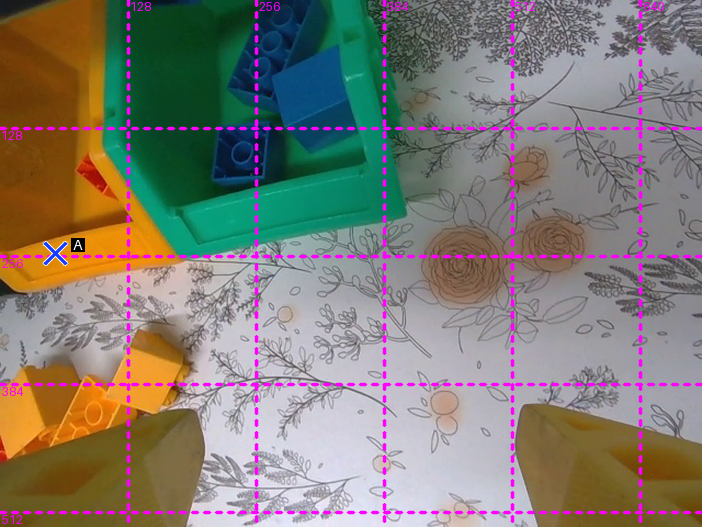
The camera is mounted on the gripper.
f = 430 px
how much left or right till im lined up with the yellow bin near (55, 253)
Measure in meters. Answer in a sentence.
With respect to the gripper tips, the lateral displacement of the yellow bin near (55, 253) is 0.167 metres left.
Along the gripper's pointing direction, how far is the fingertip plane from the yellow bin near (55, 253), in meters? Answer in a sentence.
Along the gripper's pointing direction, the yellow bin near (55, 253) lies ahead of the fingertips by 0.149 metres.
